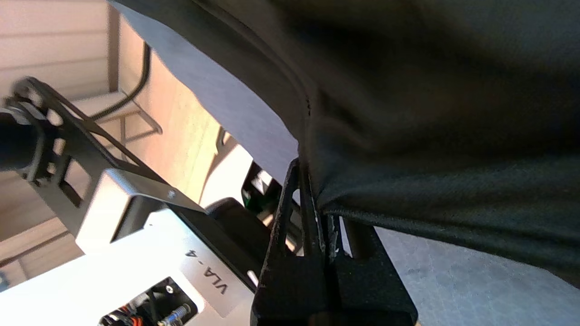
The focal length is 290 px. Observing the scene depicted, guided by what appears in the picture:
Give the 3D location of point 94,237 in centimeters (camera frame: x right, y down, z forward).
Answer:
(-27.3, 10.2, 40.3)

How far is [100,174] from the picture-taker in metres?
0.382

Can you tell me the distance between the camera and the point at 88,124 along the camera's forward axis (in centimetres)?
40.0

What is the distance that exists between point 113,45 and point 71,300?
1303 mm

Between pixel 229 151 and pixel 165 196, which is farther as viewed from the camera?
pixel 229 151

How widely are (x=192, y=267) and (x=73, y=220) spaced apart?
0.231 metres

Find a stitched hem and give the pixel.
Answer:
(408, 218)

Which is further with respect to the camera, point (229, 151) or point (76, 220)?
point (229, 151)

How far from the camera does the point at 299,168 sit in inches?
4.84

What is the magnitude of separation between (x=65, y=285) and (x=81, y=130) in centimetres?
22.8

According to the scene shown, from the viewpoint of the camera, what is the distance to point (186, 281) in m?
0.310

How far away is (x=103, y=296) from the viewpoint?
26.4 cm

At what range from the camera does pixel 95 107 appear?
129.2cm

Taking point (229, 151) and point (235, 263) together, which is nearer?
point (235, 263)

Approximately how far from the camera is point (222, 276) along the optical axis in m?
0.329

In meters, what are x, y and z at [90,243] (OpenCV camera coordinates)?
(-0.284, 0.112, 0.410)

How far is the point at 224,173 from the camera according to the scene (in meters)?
0.773
